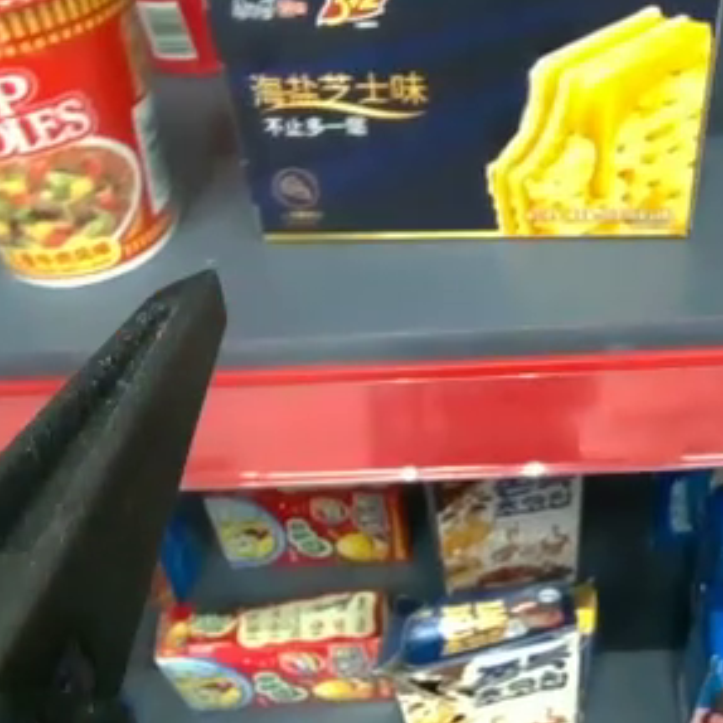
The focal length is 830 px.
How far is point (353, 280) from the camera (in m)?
0.290
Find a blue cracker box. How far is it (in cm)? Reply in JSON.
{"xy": [469, 51], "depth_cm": 25.7}
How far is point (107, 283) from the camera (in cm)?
29.5
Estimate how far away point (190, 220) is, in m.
0.323
